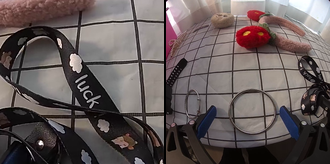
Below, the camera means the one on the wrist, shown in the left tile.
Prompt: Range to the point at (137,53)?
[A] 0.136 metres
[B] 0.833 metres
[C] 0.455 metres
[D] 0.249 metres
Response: [A]

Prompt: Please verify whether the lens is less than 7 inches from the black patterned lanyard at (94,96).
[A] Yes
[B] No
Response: [A]

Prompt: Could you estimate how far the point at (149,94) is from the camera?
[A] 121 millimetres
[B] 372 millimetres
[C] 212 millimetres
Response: [A]

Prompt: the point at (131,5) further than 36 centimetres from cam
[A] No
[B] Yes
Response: [A]

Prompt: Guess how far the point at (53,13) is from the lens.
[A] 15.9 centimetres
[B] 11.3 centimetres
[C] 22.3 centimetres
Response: [A]

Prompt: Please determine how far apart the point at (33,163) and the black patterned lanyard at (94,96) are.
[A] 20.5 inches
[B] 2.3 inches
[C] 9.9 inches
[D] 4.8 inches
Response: [B]

